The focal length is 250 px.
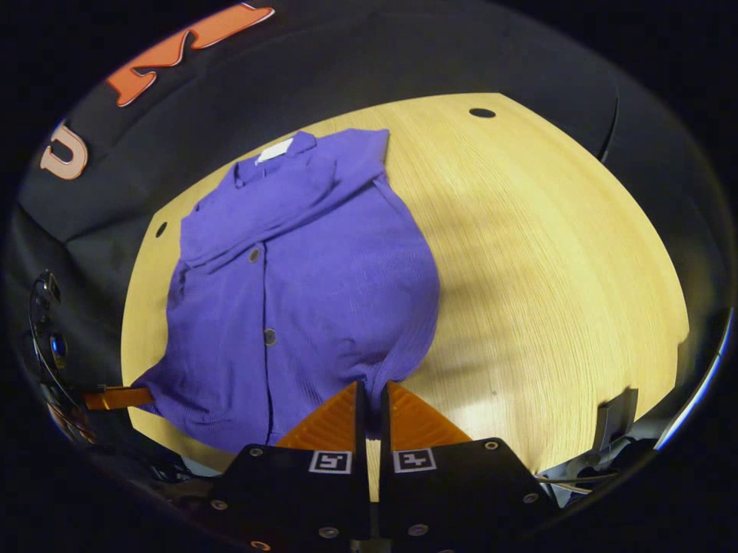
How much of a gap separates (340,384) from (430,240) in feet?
0.612

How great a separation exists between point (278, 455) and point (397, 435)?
5.0 cm

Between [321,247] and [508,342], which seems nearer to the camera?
[508,342]

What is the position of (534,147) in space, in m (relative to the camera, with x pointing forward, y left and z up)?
(0.281, -0.269, 0.240)

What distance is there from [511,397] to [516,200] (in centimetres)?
24.6

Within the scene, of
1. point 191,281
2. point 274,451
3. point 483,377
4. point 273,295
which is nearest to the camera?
point 274,451

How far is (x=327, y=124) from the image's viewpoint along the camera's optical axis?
454mm

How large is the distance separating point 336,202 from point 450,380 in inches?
10.19

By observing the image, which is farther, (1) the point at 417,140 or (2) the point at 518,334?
(1) the point at 417,140

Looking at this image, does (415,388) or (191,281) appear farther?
(191,281)

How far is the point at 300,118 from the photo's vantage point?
0.445 metres

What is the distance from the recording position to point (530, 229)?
22.9cm

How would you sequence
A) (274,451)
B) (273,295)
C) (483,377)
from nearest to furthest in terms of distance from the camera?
(274,451)
(483,377)
(273,295)

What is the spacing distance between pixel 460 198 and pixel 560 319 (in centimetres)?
19.0

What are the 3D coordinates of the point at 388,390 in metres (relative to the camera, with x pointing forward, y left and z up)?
(0.132, -0.012, -0.077)

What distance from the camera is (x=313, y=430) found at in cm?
8.8

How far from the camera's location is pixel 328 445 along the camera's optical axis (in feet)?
0.252

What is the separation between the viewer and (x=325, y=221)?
11.80 inches

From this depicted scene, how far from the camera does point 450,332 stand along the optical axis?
208mm

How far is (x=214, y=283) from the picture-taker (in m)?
0.302

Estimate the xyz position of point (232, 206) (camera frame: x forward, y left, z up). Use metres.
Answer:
(0.364, 0.233, 0.138)

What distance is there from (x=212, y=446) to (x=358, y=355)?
249mm

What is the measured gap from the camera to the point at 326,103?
1.354 feet
